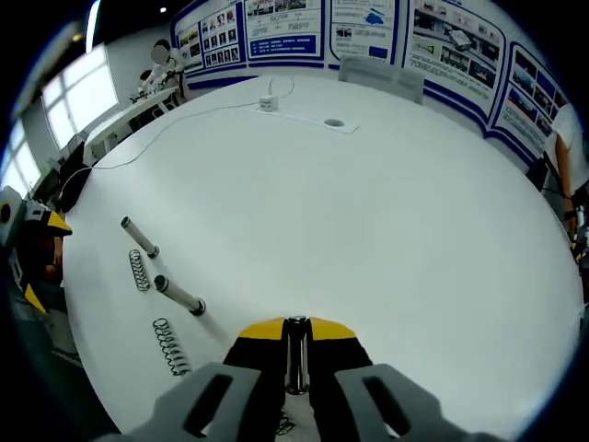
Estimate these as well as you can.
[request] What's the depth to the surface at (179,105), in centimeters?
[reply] ~178.0 cm
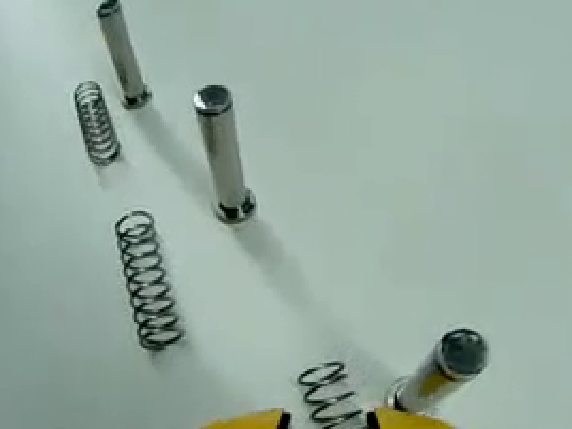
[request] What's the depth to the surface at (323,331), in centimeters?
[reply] ~15.0 cm
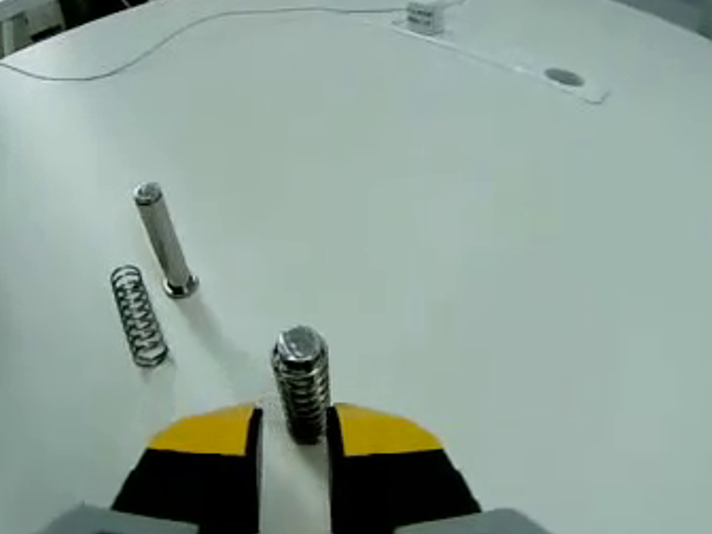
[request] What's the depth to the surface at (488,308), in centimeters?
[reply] ~19.9 cm
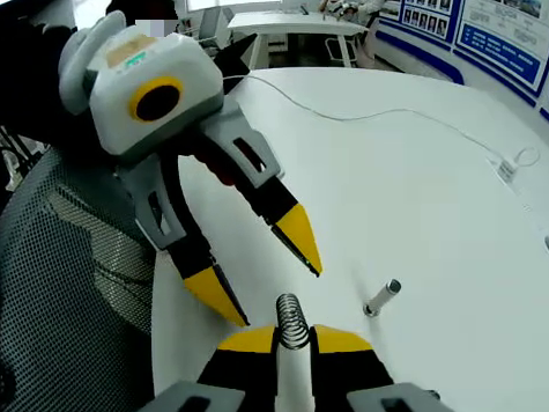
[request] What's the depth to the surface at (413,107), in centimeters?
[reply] ~47.4 cm
